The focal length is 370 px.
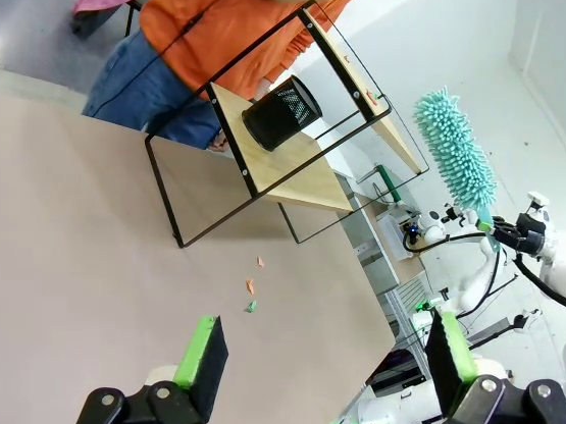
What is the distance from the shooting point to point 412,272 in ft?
7.132

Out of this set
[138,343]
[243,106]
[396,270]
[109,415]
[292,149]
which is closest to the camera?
[109,415]

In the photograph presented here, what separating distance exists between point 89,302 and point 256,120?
1.172 ft

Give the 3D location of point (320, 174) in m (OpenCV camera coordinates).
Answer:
(0.079, -0.078, 0.763)

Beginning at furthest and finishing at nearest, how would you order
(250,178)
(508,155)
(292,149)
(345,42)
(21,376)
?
(508,155) → (345,42) → (292,149) → (250,178) → (21,376)

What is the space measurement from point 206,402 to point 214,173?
0.661 m

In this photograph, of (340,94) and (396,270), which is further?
(340,94)

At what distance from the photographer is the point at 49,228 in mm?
368

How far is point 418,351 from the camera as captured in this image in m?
1.828

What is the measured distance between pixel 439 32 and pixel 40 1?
8.871 ft

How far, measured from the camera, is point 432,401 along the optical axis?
34.28 inches

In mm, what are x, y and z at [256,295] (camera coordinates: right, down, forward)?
(-47, 148, 647)

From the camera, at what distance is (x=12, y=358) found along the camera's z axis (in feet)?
0.854

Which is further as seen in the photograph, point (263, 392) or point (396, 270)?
point (396, 270)

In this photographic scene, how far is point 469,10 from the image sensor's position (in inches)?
84.65

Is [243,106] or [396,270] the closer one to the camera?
[243,106]

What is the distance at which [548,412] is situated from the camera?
7.2 centimetres

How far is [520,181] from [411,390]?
2925 millimetres

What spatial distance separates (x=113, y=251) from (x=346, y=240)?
887 mm

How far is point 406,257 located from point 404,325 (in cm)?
47.4

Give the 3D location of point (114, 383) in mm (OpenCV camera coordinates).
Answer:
(-182, 185, 341)

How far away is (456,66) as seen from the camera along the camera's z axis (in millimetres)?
2864

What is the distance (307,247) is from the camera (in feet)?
3.070
